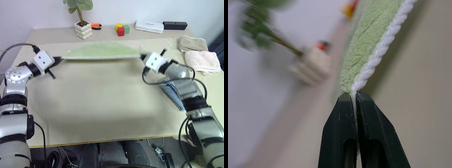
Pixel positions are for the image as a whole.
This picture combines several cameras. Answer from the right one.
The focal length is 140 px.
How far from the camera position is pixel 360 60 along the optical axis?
9.7 centimetres

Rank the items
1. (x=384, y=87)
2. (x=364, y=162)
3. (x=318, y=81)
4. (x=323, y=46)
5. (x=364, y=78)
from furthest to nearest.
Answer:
(x=323, y=46) → (x=318, y=81) → (x=384, y=87) → (x=364, y=78) → (x=364, y=162)

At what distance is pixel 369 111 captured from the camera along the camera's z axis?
0.07 m

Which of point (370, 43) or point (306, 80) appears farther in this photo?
point (306, 80)

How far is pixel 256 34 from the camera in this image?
311 millimetres

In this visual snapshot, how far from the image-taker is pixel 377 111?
7.1 cm

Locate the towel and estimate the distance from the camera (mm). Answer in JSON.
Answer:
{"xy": [368, 46], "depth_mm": 99}

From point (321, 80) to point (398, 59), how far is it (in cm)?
20.3

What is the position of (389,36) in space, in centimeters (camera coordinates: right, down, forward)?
(3.5, -3.4, 9.7)

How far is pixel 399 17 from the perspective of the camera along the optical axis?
0.329 feet

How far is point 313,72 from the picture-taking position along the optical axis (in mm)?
396

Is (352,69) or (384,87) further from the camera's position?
(384,87)

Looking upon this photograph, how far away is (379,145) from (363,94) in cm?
3.2

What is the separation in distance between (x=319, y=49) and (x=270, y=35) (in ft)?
0.51

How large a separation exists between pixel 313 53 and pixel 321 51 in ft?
0.15

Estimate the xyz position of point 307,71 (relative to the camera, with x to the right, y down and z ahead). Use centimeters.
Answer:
(-9.1, -3.8, 39.1)

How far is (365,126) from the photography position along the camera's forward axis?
6.5 centimetres

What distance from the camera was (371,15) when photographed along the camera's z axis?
10.9 centimetres
